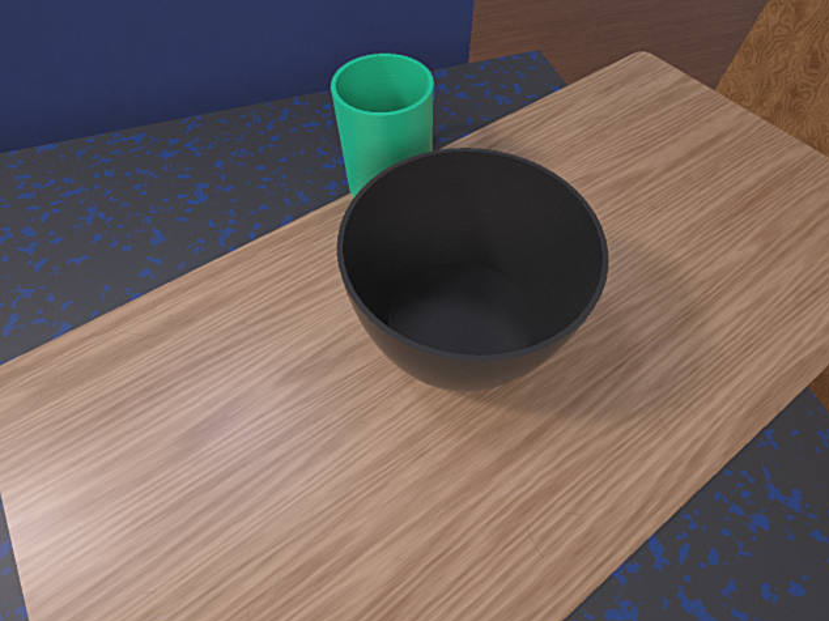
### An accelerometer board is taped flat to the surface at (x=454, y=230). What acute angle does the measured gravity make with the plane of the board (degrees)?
17

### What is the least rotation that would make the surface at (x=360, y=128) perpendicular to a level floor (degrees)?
0

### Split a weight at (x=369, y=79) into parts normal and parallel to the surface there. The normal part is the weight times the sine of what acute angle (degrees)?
0

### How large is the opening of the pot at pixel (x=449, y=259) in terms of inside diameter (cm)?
13.8

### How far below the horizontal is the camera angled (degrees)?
59

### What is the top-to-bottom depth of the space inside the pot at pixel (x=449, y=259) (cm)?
8.7

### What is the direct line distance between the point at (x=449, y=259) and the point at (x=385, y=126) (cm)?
10.4

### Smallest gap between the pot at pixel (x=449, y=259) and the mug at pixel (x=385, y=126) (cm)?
3.9

